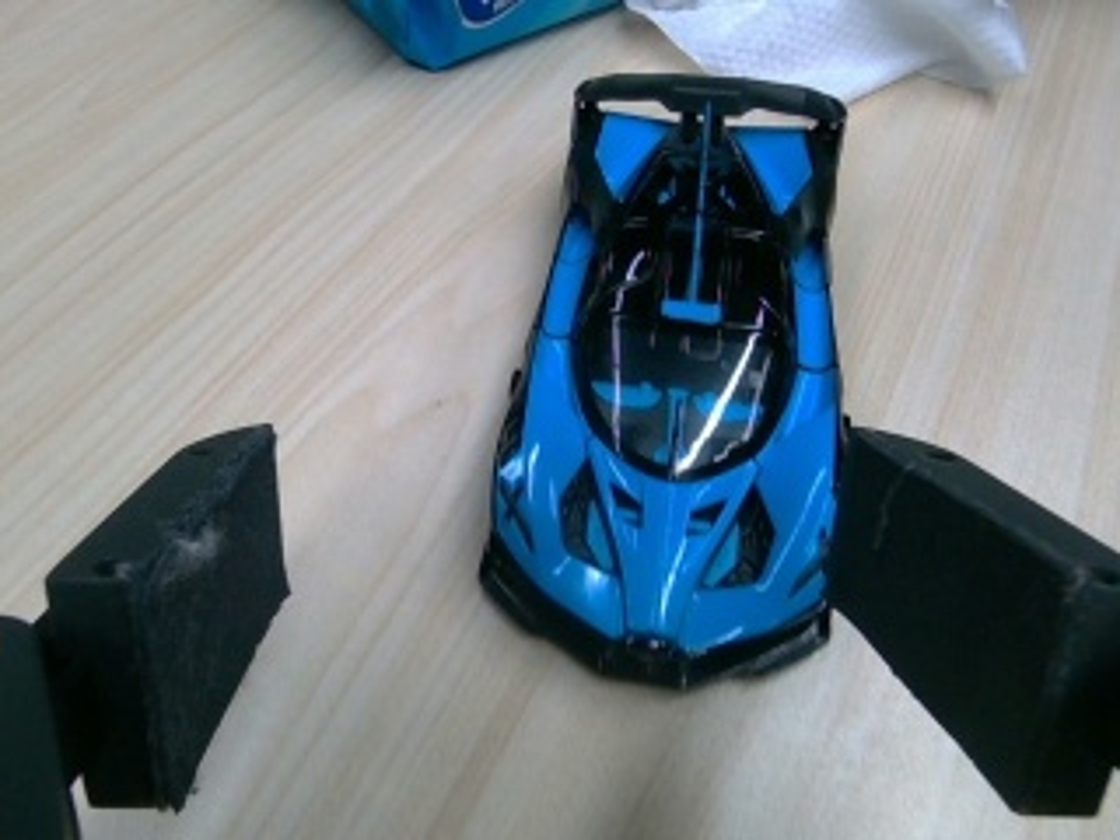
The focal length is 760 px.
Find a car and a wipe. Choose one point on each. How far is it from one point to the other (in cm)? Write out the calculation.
Car: pixel (673, 428), depth ~ 14.6 cm
Wipe: pixel (838, 47), depth ~ 25.2 cm
Offset in the image plane ~ 15.0 cm
Depth offset = 25.2 - 14.6 = 10.6 cm
Total distance = sqrt(offset in the image plane**2 + depth offset**2) = sqrt(15.0**2 + 10.6**2) = 18.4 cm
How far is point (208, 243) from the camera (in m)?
0.220
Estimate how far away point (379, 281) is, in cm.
20.8
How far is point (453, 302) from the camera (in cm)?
20.2
